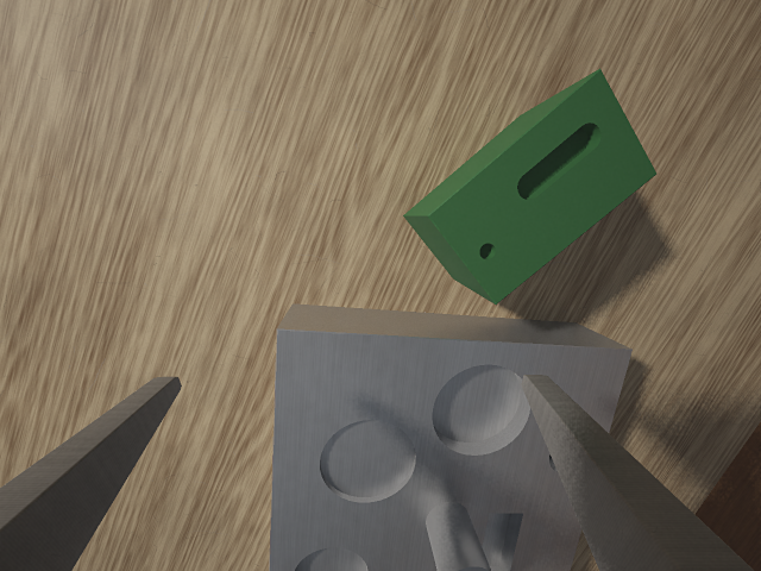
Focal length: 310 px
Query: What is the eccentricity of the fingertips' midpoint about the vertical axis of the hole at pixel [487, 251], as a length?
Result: 65 mm
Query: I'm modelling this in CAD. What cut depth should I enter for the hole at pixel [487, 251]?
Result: 4 mm
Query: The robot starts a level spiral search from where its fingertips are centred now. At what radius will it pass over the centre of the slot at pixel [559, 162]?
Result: 106 mm
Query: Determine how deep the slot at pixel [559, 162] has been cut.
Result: 7 mm
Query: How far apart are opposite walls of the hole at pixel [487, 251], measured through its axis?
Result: 7 mm
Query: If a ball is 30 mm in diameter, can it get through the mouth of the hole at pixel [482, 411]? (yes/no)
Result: yes
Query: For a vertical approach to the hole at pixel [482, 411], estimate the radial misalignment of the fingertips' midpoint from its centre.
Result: 82 mm
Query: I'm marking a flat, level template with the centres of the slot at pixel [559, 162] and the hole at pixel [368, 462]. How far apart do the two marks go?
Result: 160 mm
